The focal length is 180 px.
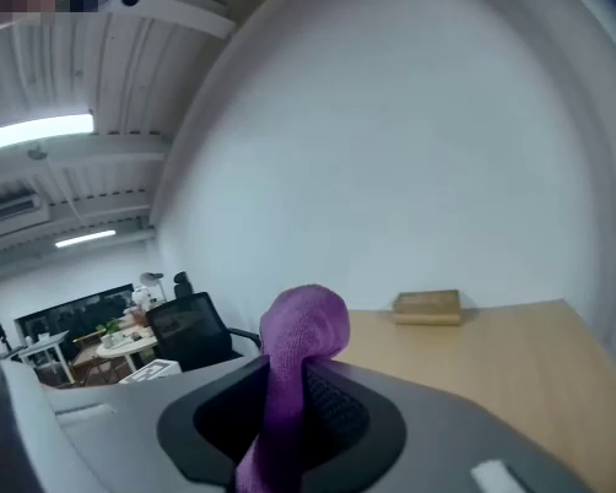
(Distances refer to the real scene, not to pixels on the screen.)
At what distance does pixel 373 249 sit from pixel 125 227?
499.4cm

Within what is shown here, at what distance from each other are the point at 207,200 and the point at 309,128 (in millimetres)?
1127

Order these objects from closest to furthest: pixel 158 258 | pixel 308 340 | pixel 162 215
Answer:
pixel 308 340 < pixel 162 215 < pixel 158 258

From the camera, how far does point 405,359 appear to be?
422mm

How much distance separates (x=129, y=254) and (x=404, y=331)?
501.3cm

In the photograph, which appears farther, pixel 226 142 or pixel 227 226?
pixel 227 226

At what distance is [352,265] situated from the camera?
821mm

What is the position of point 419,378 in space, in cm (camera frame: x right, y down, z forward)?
(26.9, 29.9, 34.2)

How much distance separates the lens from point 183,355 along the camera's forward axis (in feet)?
2.921

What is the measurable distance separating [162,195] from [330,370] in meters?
3.274

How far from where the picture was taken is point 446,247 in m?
0.583

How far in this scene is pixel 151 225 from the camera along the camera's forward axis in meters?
3.139

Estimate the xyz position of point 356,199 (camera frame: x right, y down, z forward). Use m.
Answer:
(0.200, -0.195, 0.755)

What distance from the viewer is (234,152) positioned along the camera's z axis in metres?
1.154

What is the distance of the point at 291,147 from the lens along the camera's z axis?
0.889 m

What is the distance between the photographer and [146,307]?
3.605 feet

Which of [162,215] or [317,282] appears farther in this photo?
[162,215]

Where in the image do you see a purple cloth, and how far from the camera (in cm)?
[303,314], 9.9 cm
